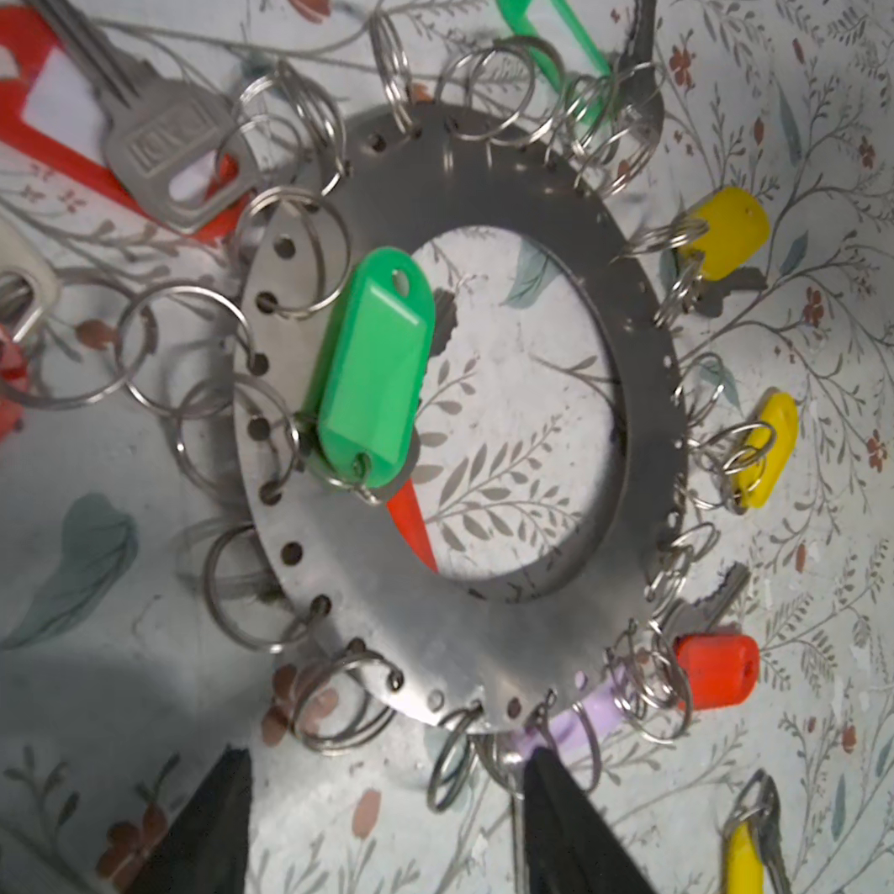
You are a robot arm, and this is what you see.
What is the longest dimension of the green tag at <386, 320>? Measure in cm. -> That's around 4.8 cm.
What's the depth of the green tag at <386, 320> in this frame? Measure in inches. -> I'd say 4.7 in.
